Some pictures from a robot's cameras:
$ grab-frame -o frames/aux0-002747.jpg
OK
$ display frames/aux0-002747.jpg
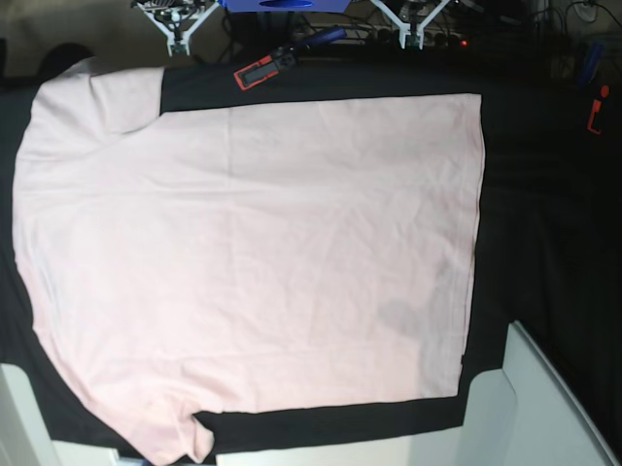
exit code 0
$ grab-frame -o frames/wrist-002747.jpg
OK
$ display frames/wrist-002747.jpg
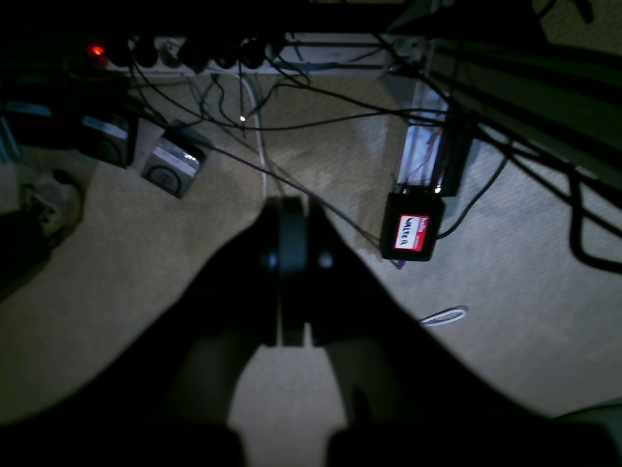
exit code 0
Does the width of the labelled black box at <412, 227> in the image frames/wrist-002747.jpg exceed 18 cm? no
